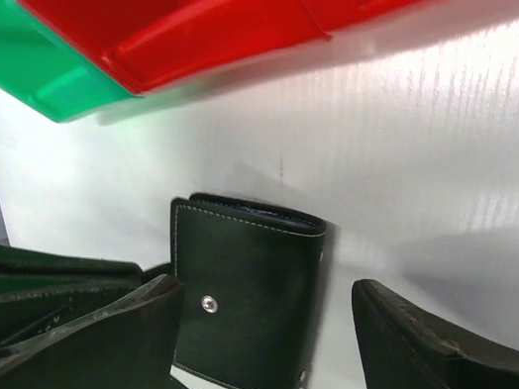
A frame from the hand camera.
Prompt: my fingertips and the card holder @ x=246, y=256, less than 7 cm apart? Answer yes or no.
Response: yes

